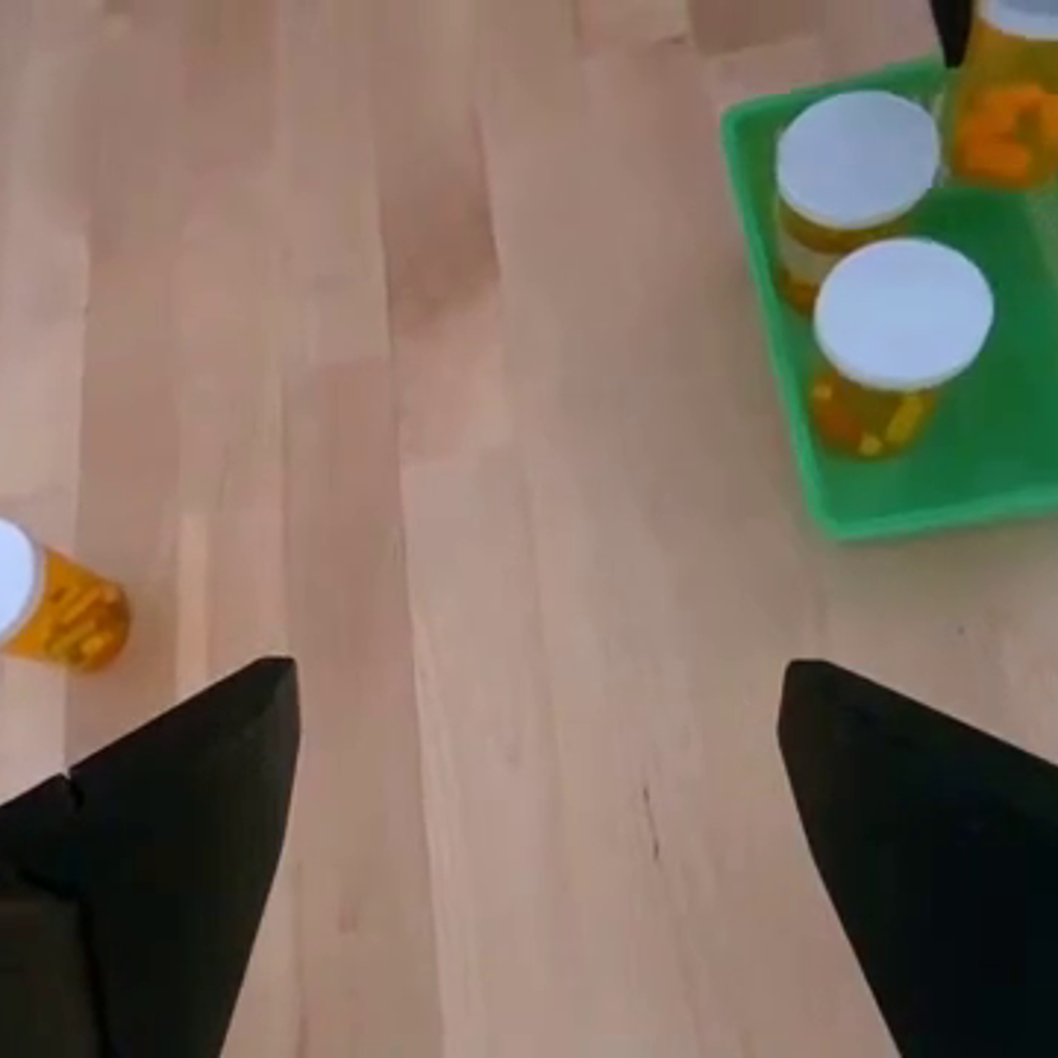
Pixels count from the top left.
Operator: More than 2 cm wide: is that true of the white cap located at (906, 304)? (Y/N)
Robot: Y
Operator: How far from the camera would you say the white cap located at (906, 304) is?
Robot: 268 mm
